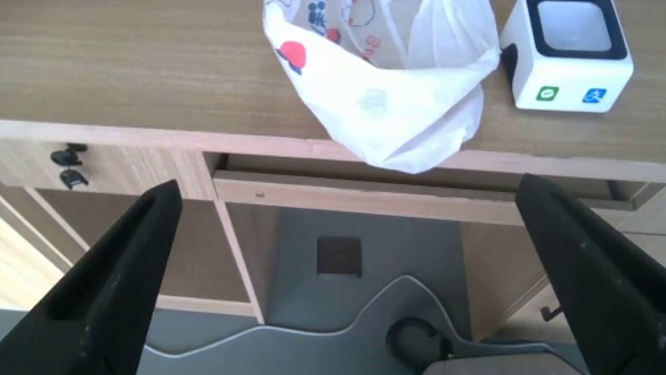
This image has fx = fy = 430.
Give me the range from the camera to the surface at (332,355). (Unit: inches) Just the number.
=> 38.9
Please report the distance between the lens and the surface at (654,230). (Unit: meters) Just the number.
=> 0.557
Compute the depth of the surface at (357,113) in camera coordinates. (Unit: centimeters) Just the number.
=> 37.0
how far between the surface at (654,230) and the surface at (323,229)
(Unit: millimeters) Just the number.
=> 745
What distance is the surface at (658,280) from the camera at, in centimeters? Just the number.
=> 9.2
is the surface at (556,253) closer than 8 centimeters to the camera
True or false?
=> False.
